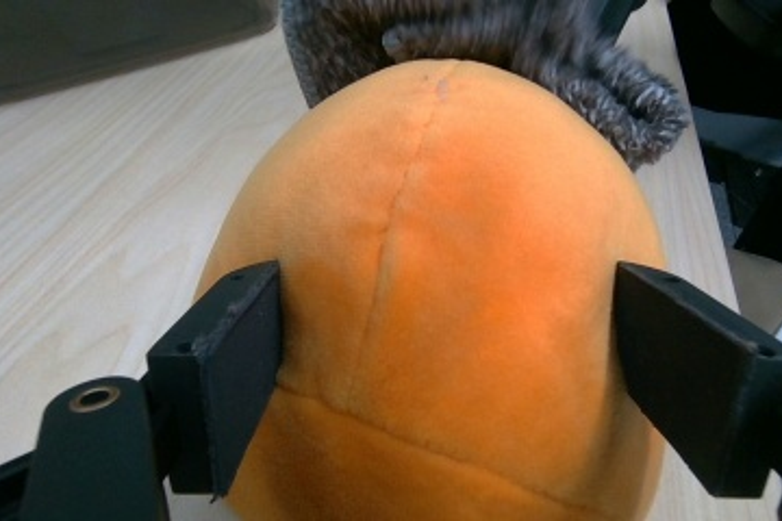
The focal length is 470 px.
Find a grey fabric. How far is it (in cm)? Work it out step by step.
Position in the image: (550, 42)
Edges: (284, 20), (678, 97)
Size in the image = sqrt((678 - 284)**2 + (97 - 20)**2) = 401 px
Physical size ~ 11.5 cm
Depth = focal length * physical size / size in the image = 470 * 11.5 / 401 = 13.5 cm
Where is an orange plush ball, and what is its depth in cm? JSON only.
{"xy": [444, 250], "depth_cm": 8.1}
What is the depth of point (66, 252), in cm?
18.9
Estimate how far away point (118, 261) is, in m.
0.189
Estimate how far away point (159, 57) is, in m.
0.278
